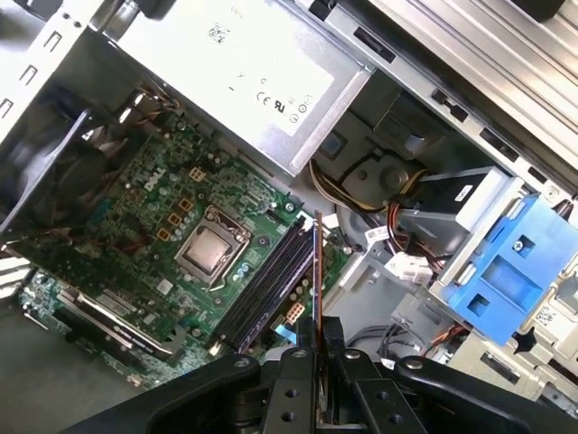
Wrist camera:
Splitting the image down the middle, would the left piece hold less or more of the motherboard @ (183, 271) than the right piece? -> more
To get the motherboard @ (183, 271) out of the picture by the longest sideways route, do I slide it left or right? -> right
